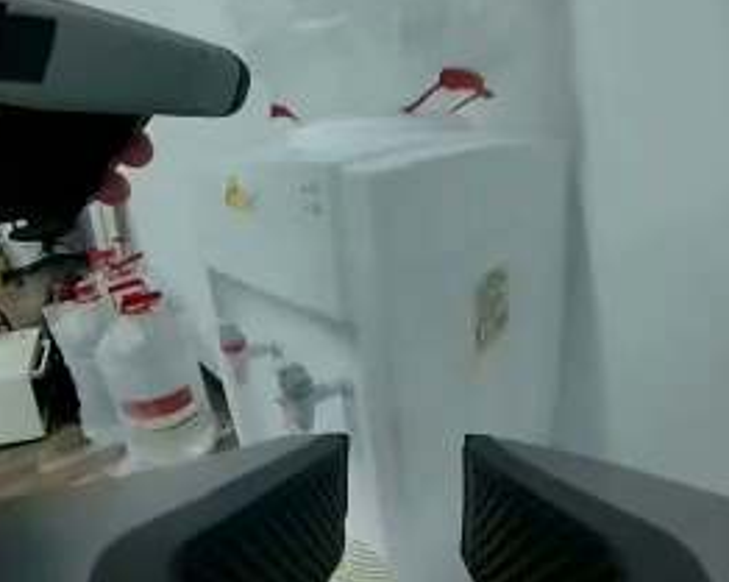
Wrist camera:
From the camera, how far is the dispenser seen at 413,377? ~26.8 cm
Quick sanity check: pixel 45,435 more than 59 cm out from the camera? yes
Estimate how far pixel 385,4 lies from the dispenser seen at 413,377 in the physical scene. ~26.3 cm
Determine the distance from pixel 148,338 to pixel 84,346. ~27.4 cm
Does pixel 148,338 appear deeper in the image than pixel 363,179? yes
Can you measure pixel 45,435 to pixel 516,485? ~167.0 cm
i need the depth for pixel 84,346 ~110.9 cm
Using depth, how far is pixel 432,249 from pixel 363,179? ~6.8 cm
